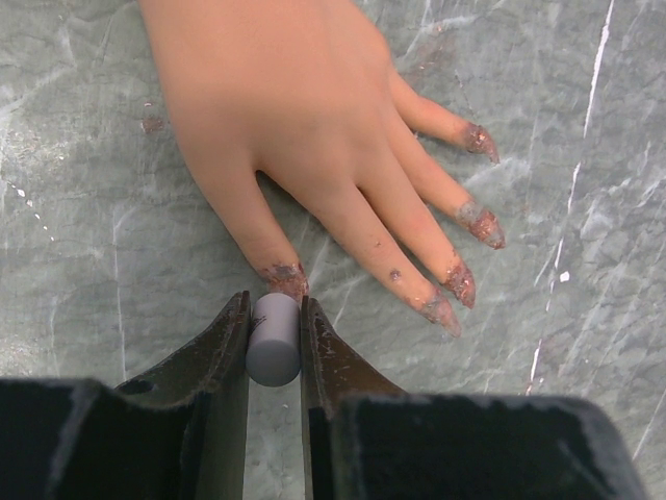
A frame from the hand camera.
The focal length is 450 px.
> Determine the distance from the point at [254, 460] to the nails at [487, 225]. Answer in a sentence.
It comes to 14.6 cm.
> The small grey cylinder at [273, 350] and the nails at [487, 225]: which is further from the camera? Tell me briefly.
The nails, by depth.
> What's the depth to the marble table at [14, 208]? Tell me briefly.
Estimated at 14.1 cm.
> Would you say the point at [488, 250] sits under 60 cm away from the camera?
Yes.
